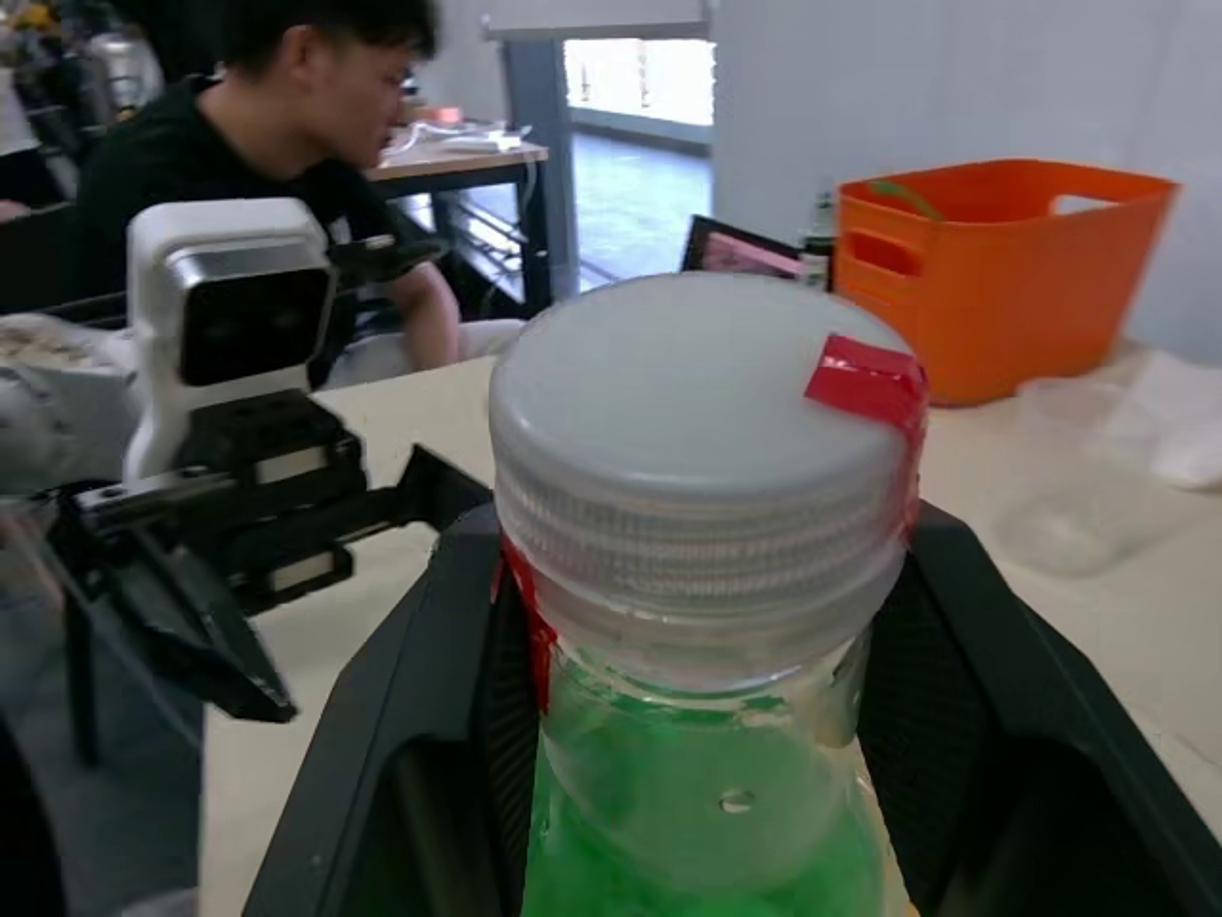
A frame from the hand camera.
* **the cap located at (697, 480) breadth:** 33 mm
